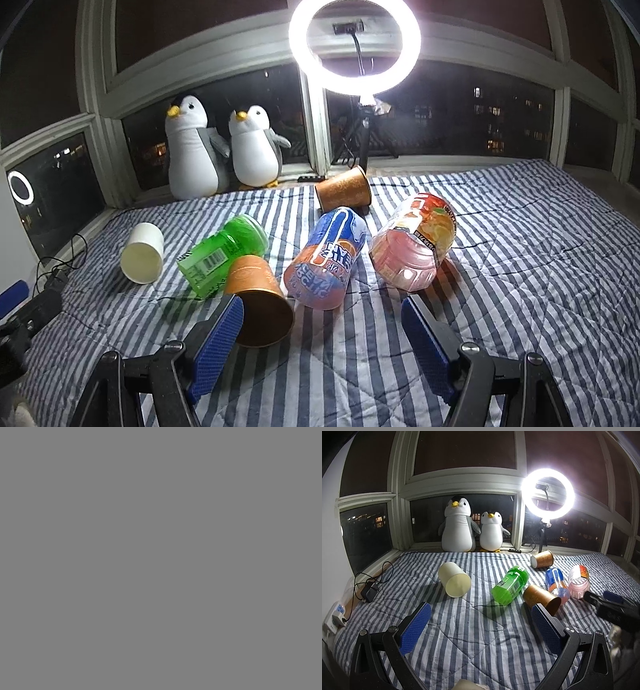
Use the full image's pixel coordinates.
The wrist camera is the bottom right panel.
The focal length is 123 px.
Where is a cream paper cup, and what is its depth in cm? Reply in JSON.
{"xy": [454, 582], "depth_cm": 31.2}
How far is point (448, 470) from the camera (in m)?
0.494
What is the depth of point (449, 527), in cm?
57.2
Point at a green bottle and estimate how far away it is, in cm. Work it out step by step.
Location: (510, 585)
Opposite edges: (502, 578), (518, 593)
Size in the image = √((518 − 502)² + (593 − 578)²) = 22 px
Physical size ≈ 5.8 cm
Depth = focal length × physical size / size in the image = 123 × 5.8 / 22 = 32.4 cm
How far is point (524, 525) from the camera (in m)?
0.675
